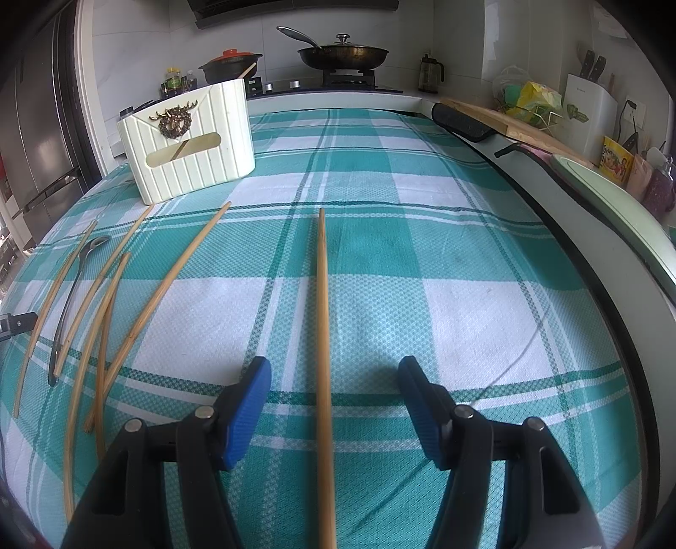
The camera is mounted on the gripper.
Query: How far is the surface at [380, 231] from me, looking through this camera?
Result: 19.8 cm
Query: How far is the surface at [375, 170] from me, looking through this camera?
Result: 28.0 cm
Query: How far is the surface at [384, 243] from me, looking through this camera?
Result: 18.8 cm
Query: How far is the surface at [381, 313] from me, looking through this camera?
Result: 14.6 cm
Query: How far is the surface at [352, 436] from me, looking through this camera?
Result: 10.2 cm
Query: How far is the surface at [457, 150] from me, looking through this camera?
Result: 36.4 cm
